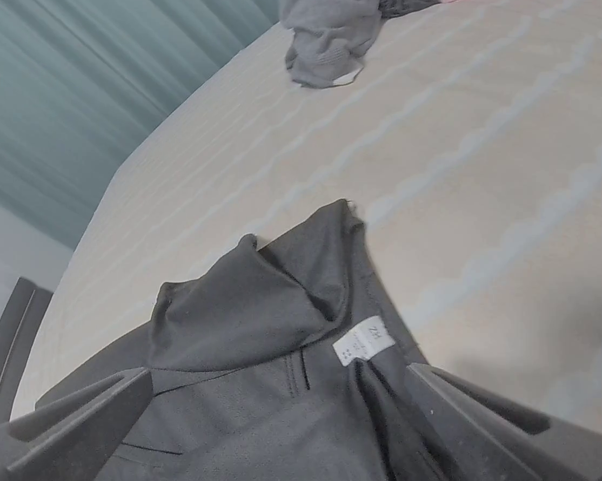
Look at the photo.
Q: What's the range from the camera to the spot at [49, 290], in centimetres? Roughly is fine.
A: about 187 cm
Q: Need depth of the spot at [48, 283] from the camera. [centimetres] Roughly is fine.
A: about 189 cm
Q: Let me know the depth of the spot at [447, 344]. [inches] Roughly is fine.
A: about 5 in
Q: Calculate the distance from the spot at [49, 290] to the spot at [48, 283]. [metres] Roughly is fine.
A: about 0.07 m
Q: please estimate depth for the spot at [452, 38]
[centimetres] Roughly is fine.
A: about 25 cm
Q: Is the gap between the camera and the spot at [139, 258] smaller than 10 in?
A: no
